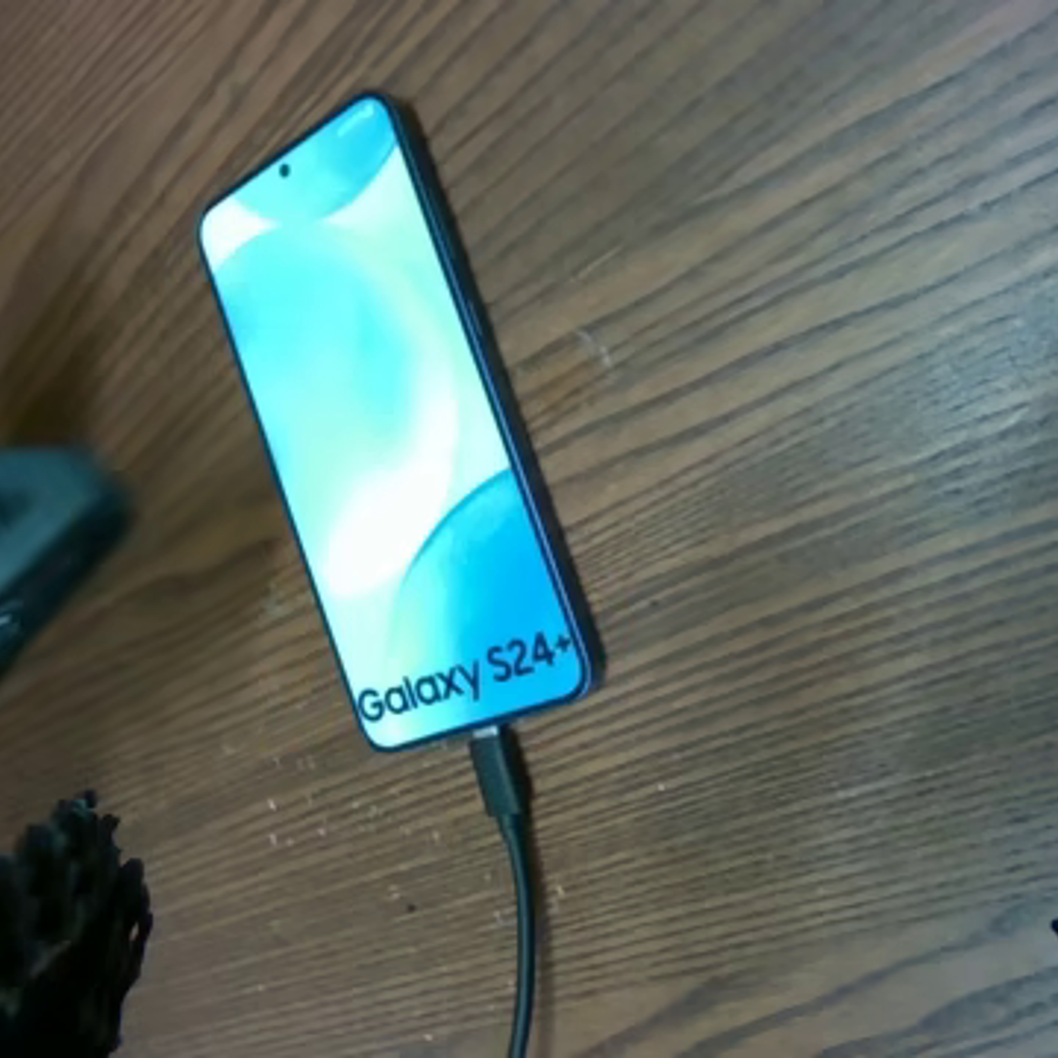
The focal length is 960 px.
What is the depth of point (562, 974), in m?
0.246
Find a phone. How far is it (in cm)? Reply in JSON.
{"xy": [448, 598], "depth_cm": 24.0}
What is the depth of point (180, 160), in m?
0.275
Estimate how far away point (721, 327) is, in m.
0.211
